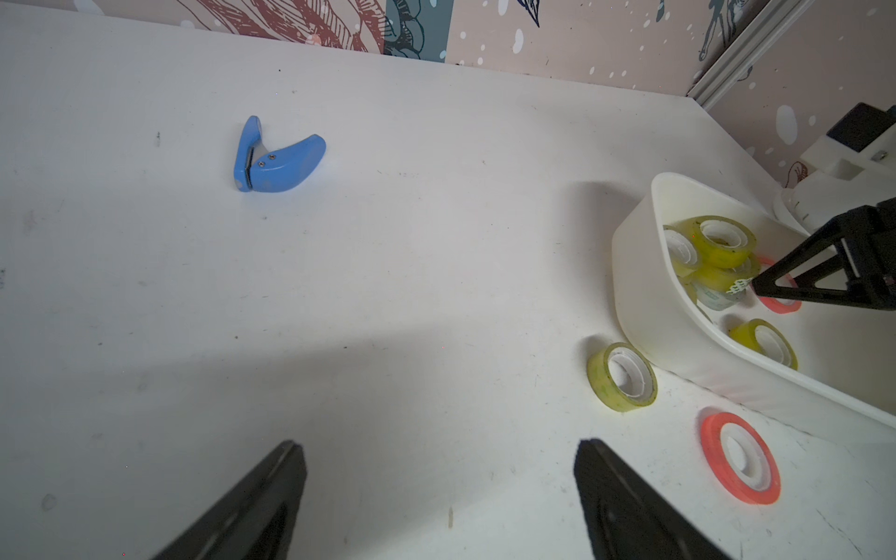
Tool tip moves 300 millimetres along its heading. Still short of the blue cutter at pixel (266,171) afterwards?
No.

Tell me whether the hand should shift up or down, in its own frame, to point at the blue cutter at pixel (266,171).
Up.

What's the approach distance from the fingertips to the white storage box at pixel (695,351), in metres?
0.095 metres.

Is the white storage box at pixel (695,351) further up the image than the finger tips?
Yes.

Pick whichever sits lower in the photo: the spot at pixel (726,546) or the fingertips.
The spot at pixel (726,546).

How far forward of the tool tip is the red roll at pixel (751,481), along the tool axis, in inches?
2.8 inches.

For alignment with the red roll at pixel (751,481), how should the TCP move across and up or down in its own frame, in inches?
Right 8.4 inches and down 5.1 inches.

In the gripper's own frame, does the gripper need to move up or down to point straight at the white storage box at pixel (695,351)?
Down.

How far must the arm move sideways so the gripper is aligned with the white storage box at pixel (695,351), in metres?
Right 0.161 metres.

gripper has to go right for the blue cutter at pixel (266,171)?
No.

